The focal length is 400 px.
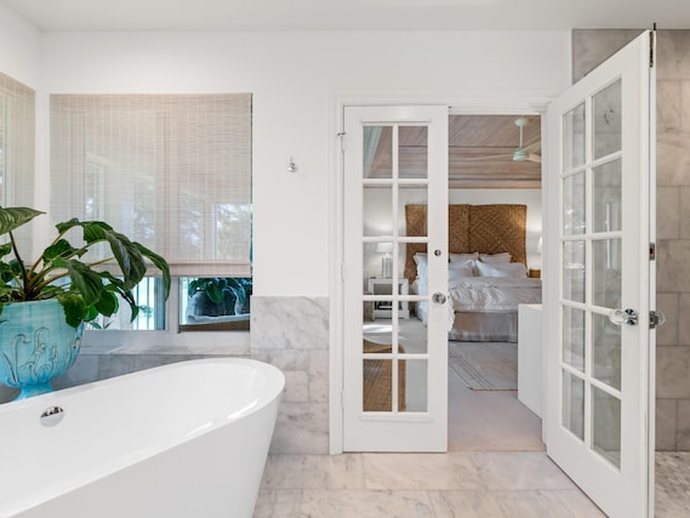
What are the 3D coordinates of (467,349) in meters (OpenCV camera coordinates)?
(1.42, 1.05, 4.60)

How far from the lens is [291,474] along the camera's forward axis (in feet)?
6.82

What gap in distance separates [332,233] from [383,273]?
14.9 inches

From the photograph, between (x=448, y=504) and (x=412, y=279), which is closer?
(x=448, y=504)

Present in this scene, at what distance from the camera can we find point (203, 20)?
2.18 meters

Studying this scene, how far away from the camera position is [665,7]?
207 centimetres

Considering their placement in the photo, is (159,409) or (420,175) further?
(420,175)

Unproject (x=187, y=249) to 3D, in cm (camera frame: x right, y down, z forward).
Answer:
(-93, -6, 233)

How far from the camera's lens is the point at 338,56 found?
2.27 m

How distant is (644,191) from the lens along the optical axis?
1.56 metres

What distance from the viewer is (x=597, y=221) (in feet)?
6.13

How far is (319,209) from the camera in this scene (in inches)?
90.0

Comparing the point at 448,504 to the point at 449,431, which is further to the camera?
the point at 449,431

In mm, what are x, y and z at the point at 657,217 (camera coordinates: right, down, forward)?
(1801, -238, 2288)

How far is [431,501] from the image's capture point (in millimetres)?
1861

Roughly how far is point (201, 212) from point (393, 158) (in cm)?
116

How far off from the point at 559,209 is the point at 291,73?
1.68 meters

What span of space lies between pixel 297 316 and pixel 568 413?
1.53 meters

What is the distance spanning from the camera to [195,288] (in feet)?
8.29

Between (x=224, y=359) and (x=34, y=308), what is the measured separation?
82 cm

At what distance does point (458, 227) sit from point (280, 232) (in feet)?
17.3
